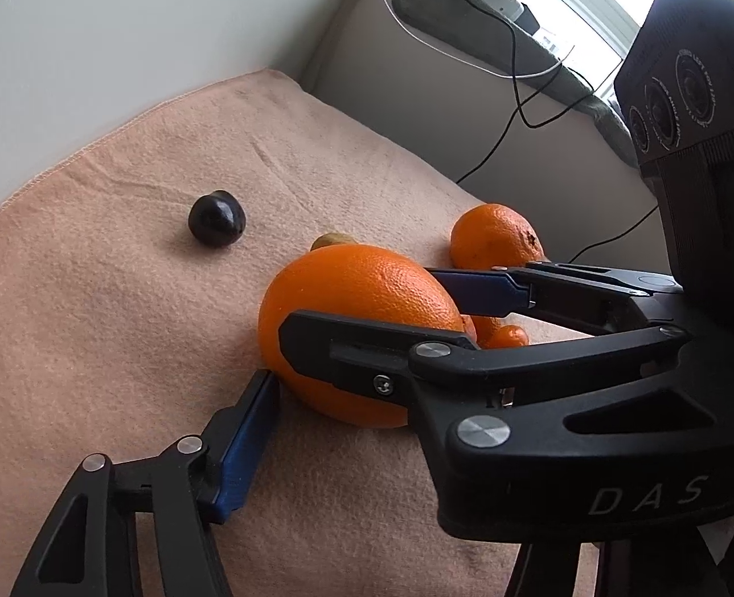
Need the closer of pixel (223, 390) and pixel (499, 303) to the camera. -> pixel (223, 390)
Need the closer of pixel (101, 389) and pixel (226, 395) to the camera. -> pixel (101, 389)
Need the closer of pixel (98, 268) and pixel (244, 474) to the camera. -> pixel (244, 474)
Range to pixel (91, 103)? In mm, please. Just the number. -> 111
How far from pixel (91, 103) is pixel (226, 395)? In mm, please. Just the number. -> 154
What's the distance between pixel (499, 303) and pixel (98, 268)? In mm, please. Just the number. -> 165
